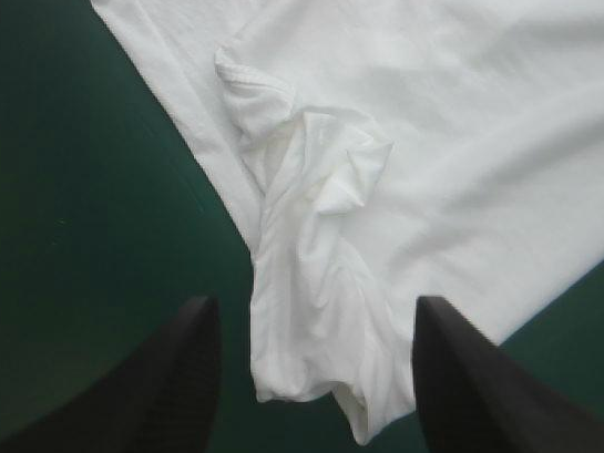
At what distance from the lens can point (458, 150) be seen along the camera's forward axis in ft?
1.068

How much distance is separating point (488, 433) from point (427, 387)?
32 millimetres

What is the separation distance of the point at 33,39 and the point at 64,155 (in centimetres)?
7.5

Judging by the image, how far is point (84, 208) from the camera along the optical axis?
328 mm

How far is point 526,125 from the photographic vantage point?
327mm

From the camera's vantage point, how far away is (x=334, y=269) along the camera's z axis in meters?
0.299

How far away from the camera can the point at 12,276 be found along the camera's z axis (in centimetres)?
32.6

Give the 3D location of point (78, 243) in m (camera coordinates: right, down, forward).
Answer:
(-0.130, 0.009, 0.327)

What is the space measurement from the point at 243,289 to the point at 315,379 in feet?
0.217

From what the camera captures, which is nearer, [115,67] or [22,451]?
[22,451]

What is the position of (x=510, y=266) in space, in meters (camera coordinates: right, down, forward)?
(0.123, 0.023, 0.323)

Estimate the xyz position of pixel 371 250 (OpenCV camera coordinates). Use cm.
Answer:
(4.0, 1.4, 31.6)

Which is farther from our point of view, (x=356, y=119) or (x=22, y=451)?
(x=356, y=119)

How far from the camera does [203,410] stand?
0.352ft

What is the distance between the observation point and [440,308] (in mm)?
110

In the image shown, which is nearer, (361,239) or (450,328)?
(450,328)

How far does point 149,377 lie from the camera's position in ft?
0.281

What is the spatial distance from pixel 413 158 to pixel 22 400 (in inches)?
10.35

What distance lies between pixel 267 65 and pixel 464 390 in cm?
26.7

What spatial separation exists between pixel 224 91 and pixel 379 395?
19.1 centimetres

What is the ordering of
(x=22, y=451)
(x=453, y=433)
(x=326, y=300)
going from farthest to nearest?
(x=326, y=300)
(x=453, y=433)
(x=22, y=451)

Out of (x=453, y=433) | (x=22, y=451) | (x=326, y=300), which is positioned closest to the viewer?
(x=22, y=451)

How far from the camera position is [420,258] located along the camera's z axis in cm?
32.1
